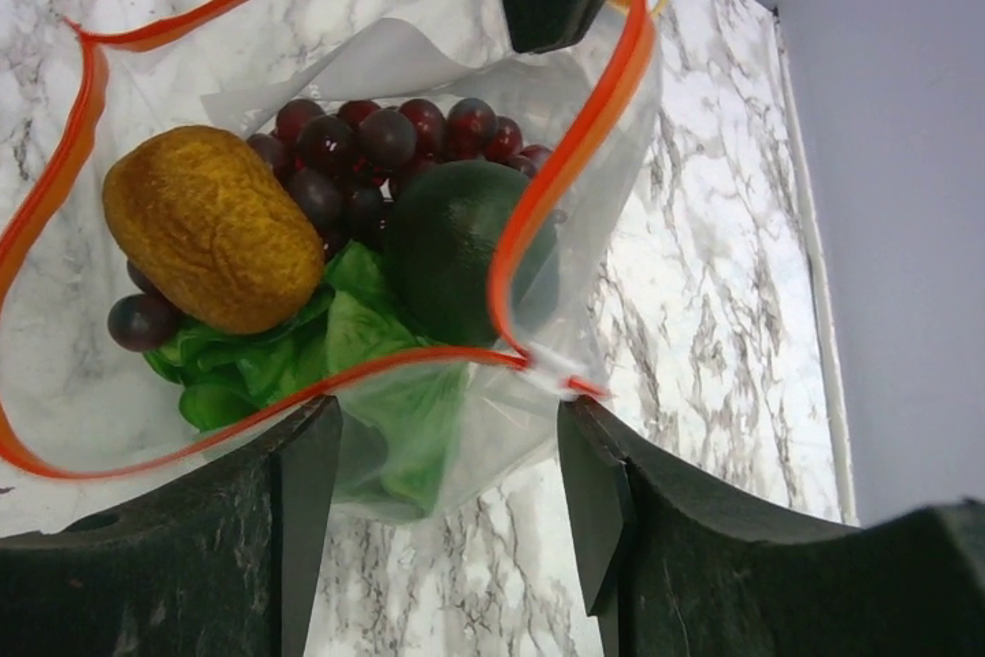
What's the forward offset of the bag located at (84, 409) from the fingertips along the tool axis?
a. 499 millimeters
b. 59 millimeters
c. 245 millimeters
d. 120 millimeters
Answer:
b
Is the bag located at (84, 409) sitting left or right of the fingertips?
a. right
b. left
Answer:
b
